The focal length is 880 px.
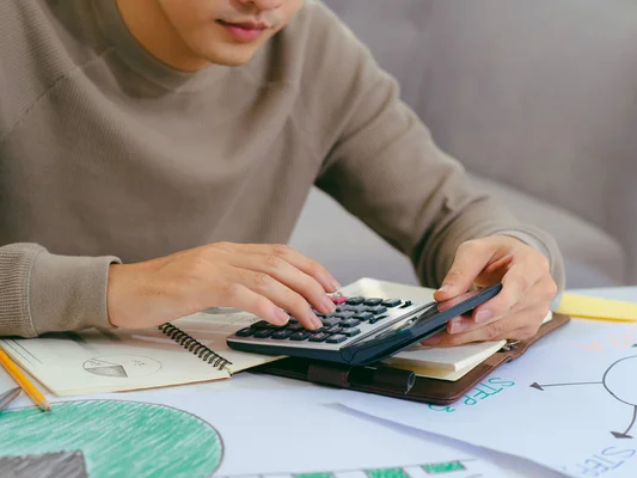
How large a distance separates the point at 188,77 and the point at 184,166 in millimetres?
105

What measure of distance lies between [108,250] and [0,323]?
1.10 ft

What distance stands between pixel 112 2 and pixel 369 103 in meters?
0.39

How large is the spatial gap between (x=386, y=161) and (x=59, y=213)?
44cm

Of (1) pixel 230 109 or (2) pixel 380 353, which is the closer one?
(2) pixel 380 353

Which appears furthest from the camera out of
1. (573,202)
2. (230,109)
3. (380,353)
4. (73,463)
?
(573,202)

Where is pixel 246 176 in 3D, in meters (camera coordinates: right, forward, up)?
(-0.09, 1.13, 0.08)

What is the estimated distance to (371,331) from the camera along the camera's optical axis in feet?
2.24

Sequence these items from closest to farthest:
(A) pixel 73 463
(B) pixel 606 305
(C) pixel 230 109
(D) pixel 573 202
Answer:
(A) pixel 73 463
(B) pixel 606 305
(C) pixel 230 109
(D) pixel 573 202

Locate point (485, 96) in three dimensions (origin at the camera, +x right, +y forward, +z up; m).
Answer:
(0.36, 1.91, 0.31)

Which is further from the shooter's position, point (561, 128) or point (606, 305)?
point (561, 128)

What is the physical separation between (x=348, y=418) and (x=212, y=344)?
0.17m

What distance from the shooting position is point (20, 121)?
0.95 m

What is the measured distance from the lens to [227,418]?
593 mm

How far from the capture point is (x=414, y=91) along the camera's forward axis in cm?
201

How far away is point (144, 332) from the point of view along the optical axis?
0.77 m

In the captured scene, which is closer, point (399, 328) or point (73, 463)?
point (73, 463)

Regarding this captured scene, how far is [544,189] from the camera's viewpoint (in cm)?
183

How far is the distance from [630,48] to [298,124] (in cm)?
83

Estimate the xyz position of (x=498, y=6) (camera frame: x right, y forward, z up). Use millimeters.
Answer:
(393, 1918, 507)

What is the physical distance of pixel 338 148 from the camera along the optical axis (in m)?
1.22

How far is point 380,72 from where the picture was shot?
1.25 meters

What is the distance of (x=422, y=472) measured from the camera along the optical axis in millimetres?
525
